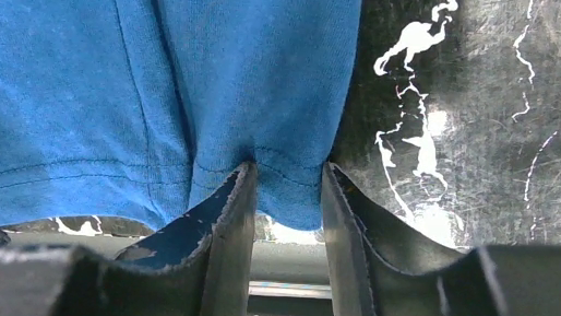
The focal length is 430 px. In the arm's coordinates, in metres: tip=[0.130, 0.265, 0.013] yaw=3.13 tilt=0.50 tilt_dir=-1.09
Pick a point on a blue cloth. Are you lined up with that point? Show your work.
Blue cloth: pixel (148, 10)
Going straight down, the gripper lands at: (287, 174)
Error right in the image ≈ -0.040 m
Error up in the image ≈ 0.057 m
Image right, in the arm's axes = (cos(yaw), sin(yaw)) = (cos(3.13), sin(3.13)) = (-1.000, 0.012)
Image up, in the arm's axes = (-sin(yaw), cos(yaw)) = (-0.012, -1.000)
Move = error right × image right + error up × image up = -0.040 × (-1.000, 0.012) + 0.057 × (-0.012, -1.000) = (0.039, -0.057) m
Goal = tip + move = (0.130, 0.265) + (0.039, -0.057) = (0.169, 0.208) m
Length of the move = √(0.039² + (-0.057)²) = 0.069 m
Lined up (within 0.02 m)? 0.069 ≥ 0.02, so no
